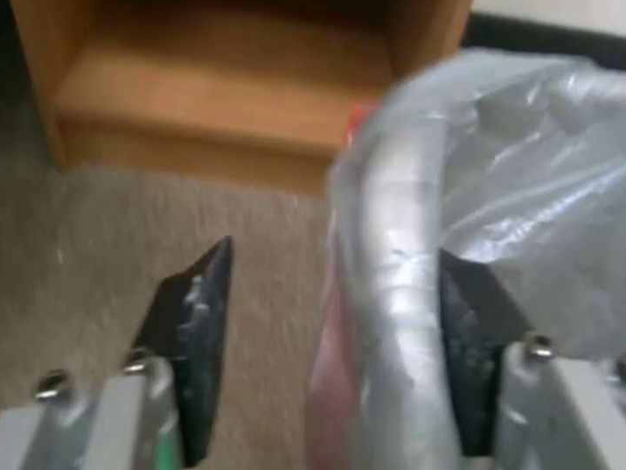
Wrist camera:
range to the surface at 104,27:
49.7 cm
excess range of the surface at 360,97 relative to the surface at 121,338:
13.0 cm
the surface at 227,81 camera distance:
48.7 cm
